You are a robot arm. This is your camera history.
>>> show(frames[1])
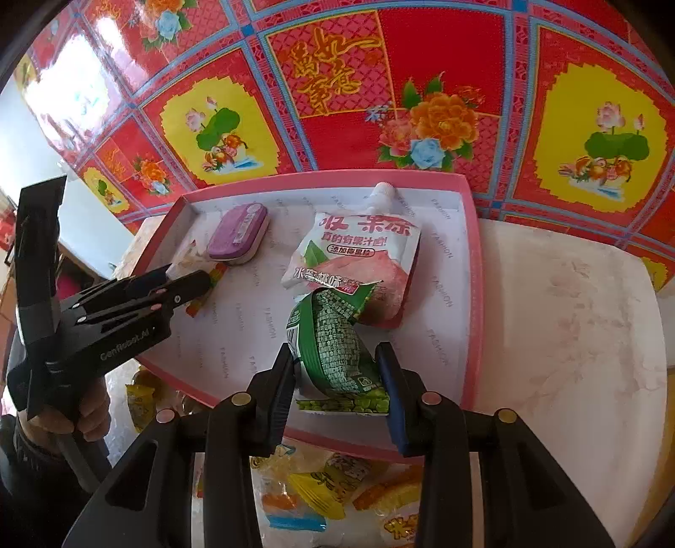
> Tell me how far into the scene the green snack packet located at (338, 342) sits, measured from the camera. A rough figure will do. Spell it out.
ten centimetres
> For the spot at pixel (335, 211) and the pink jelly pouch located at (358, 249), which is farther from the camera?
the spot at pixel (335, 211)
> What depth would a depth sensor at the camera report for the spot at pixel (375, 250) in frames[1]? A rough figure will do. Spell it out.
fourteen centimetres
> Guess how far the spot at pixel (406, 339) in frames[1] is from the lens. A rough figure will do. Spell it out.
fourteen centimetres
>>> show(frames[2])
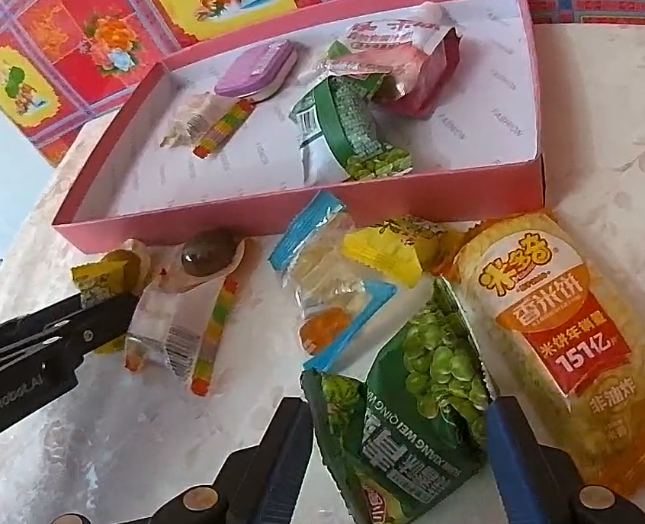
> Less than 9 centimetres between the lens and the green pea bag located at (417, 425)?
no
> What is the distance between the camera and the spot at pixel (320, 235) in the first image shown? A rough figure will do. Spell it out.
fifteen centimetres
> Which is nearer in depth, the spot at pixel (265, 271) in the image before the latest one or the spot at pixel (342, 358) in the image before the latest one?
the spot at pixel (342, 358) in the image before the latest one
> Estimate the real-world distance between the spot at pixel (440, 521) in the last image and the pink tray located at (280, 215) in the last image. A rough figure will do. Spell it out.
fourteen centimetres
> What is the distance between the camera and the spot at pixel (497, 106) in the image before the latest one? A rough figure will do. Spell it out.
ten centimetres
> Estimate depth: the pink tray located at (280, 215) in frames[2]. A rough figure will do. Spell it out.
twenty centimetres
